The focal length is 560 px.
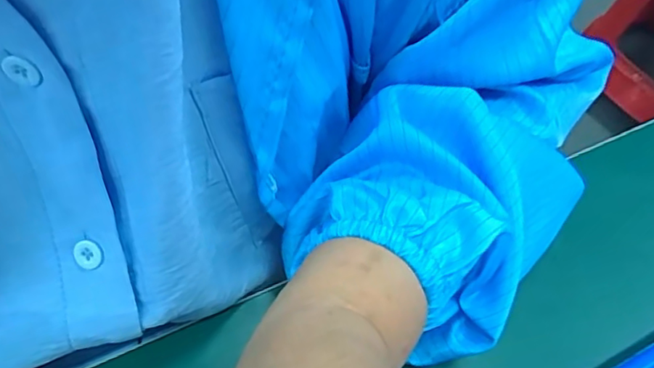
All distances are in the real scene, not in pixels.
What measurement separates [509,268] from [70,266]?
18.6 centimetres

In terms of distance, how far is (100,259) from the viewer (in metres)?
0.22

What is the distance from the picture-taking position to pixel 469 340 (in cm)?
25.6

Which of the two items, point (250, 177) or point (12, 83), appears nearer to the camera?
point (12, 83)

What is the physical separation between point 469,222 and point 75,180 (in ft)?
0.51

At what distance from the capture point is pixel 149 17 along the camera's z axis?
6.48 inches

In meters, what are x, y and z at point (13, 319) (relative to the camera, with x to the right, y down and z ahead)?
(-0.135, 0.058, 0.226)

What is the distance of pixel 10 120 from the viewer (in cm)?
19.9

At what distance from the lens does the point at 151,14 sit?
0.540ft

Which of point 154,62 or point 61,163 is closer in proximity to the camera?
point 154,62

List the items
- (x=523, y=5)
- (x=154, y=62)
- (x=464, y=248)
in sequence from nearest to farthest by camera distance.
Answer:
(x=154, y=62), (x=464, y=248), (x=523, y=5)

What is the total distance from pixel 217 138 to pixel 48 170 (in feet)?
0.22

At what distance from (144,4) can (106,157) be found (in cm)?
6.6

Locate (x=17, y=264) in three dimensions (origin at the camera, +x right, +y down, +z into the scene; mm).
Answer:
(-128, 33, 220)

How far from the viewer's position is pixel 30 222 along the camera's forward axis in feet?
0.71

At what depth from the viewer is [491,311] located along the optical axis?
0.25m

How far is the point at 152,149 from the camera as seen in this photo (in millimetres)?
191

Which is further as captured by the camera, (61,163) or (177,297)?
(177,297)

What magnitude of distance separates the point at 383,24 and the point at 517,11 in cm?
5.7

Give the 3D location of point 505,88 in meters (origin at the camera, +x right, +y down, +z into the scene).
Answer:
(0.084, -0.043, 0.285)

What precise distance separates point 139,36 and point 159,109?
0.02 metres

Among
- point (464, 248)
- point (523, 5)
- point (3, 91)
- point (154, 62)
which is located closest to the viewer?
point (154, 62)

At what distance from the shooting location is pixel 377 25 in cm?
24.7
